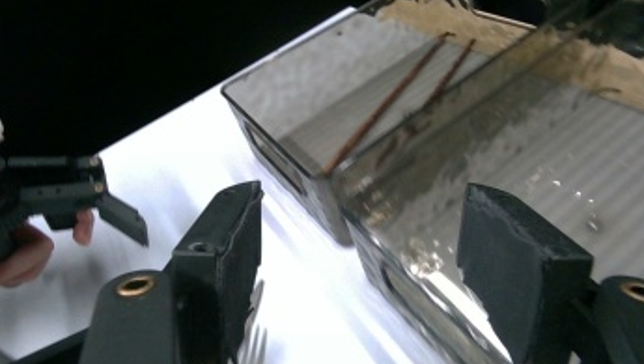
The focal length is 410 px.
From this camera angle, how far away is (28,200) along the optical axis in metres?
0.255

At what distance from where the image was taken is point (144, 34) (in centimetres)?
74.3

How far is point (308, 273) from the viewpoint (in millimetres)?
285

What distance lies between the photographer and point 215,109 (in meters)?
0.468

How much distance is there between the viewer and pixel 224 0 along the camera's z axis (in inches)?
31.95

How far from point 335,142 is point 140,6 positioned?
55.9 cm

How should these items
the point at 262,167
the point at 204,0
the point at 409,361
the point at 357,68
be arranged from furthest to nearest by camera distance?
1. the point at 204,0
2. the point at 357,68
3. the point at 262,167
4. the point at 409,361

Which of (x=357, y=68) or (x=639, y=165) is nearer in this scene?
(x=639, y=165)

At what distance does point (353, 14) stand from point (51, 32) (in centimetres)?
55.2

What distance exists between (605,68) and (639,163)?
8.6cm

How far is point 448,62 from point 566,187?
18.5 centimetres

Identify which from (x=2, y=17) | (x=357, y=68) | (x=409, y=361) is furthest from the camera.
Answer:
(x=2, y=17)

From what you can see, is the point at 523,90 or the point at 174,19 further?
the point at 174,19

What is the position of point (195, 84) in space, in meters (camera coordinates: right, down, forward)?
(-0.264, -0.202, 0.841)

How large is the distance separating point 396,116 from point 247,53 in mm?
607

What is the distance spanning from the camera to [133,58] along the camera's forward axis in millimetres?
748

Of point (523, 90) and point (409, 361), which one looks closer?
point (409, 361)

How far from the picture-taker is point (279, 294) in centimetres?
28.0

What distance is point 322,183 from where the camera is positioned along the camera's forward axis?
9.41 inches

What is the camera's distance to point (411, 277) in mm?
181

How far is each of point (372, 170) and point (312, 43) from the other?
0.554 ft

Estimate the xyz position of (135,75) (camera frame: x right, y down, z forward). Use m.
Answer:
(-0.352, -0.201, 0.762)

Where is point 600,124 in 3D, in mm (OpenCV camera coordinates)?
(210, -44, 305)
